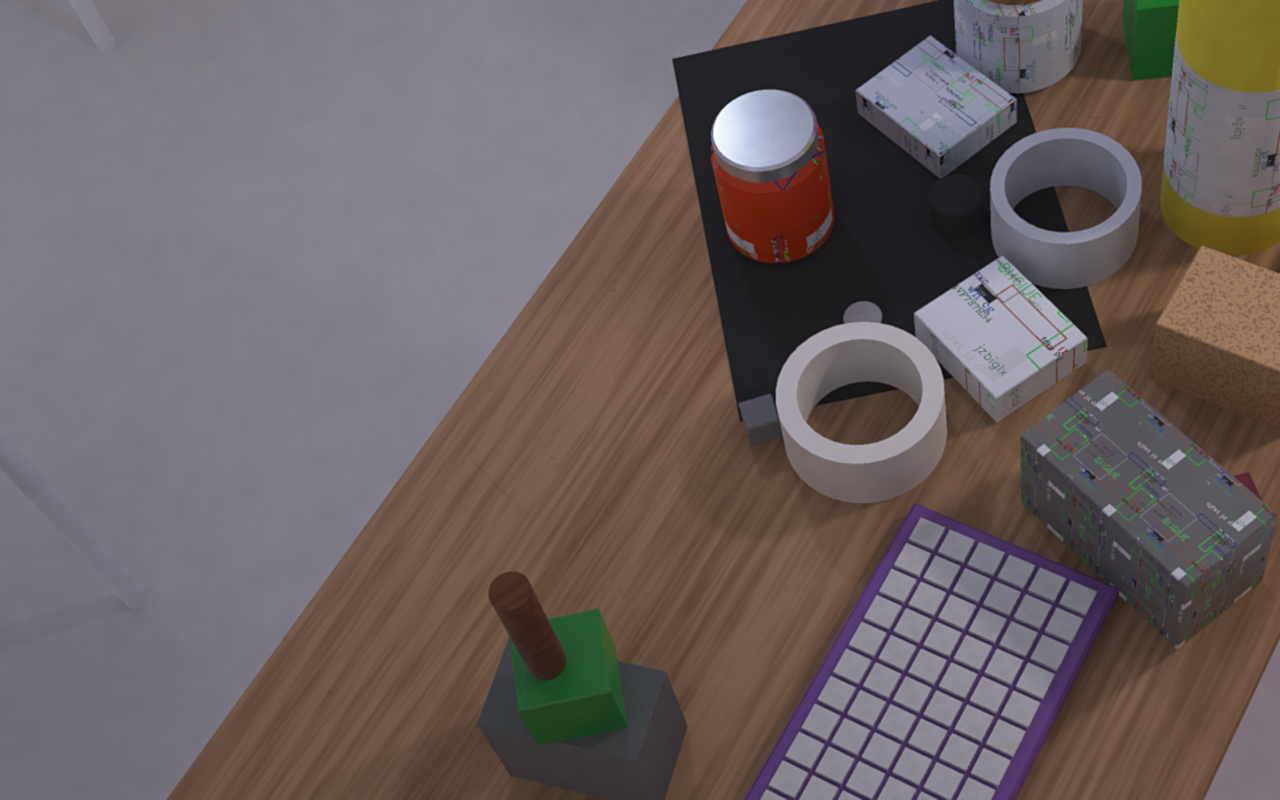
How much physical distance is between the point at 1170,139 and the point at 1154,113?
116 millimetres

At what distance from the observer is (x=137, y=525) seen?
2.350 meters

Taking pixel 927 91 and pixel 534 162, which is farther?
pixel 534 162

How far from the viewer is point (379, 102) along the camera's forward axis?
267.5 centimetres

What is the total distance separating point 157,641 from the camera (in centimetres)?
225.2

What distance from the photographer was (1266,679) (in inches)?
77.99

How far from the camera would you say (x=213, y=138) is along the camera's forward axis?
2696mm

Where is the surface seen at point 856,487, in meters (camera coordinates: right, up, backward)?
(0.130, -0.053, -1.106)

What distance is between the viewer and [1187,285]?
1094 millimetres

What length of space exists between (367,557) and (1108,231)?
50.7 centimetres

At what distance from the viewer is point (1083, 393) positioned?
104.6cm

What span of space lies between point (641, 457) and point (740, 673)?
165mm

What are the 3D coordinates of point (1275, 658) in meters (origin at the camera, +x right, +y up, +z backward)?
(0.689, -0.280, -1.992)

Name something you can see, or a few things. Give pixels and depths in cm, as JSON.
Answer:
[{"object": "coin", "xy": [862, 313], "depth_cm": 119.4}, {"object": "box", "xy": [1145, 507], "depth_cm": 100.1}]

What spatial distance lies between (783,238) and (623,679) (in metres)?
0.342

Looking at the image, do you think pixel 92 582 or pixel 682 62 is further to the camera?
pixel 92 582

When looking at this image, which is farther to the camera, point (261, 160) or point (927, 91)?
point (261, 160)

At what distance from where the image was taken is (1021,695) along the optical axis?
1.021m
